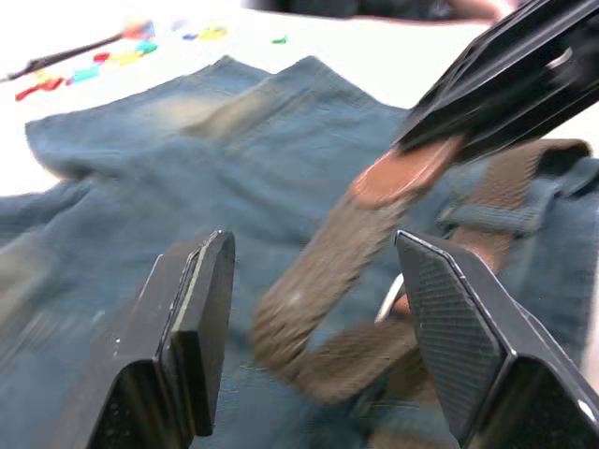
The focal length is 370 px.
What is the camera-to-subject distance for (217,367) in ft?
0.23

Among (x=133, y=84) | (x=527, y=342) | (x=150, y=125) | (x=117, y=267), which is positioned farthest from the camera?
(x=133, y=84)

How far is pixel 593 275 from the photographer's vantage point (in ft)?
0.62

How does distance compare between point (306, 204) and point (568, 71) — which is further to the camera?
point (306, 204)

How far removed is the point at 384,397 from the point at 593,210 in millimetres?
177

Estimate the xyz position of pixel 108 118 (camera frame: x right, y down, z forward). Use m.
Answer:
(-0.202, -0.116, 0.391)

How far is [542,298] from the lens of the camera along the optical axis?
0.18m

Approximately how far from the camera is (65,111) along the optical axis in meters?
0.42

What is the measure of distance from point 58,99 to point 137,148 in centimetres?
22.8

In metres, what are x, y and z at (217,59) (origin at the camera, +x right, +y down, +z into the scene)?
(-0.113, -0.237, 0.519)

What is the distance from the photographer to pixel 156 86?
45.5cm

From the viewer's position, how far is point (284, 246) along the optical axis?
0.750 feet

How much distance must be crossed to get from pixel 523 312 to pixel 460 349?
0.01 m

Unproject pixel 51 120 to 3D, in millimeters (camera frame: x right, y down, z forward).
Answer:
(-262, -114, 388)

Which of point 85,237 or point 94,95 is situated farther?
point 94,95

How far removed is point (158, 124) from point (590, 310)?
372mm

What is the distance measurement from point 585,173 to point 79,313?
0.31 m

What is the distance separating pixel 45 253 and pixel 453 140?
24.4cm

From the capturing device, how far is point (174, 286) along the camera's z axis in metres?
0.07

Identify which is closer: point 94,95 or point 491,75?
point 491,75

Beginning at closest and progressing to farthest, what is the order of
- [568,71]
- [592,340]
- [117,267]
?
[568,71]
[592,340]
[117,267]

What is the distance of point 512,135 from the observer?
0.387 ft

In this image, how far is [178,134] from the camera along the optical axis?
0.34 m
